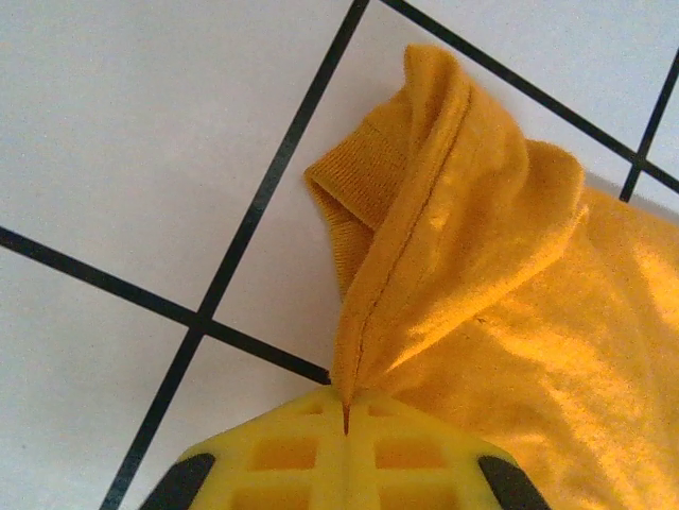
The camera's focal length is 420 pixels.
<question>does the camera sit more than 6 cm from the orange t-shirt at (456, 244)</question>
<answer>Yes</answer>
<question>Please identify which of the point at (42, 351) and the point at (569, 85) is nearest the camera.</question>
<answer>The point at (42, 351)</answer>
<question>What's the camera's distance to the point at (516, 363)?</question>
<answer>11.2 cm</answer>
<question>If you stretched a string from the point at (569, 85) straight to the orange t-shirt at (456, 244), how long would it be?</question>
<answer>7.1 cm</answer>
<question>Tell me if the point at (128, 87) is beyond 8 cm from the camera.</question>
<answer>Yes</answer>
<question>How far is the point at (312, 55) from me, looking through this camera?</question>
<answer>11.0 cm</answer>
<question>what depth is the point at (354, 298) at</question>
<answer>9.6 cm</answer>
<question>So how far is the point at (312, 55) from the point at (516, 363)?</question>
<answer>9.8 cm</answer>
